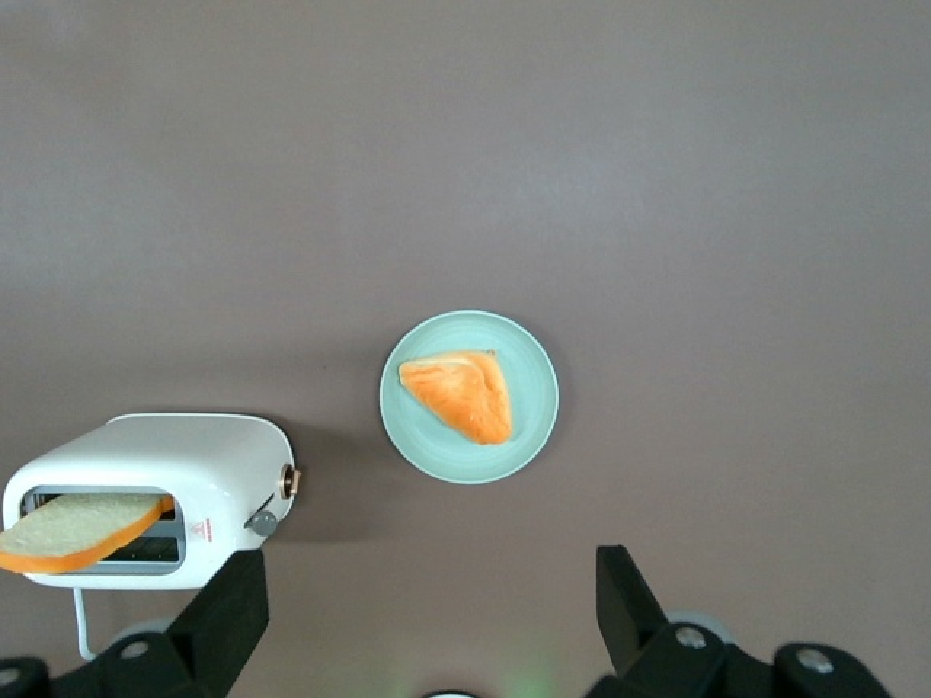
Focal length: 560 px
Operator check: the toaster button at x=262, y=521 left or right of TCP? Left.
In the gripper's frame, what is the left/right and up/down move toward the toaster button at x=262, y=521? Left 0.189 m; down 0.154 m.
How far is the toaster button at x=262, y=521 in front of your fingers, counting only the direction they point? Approximately 0.353 m.
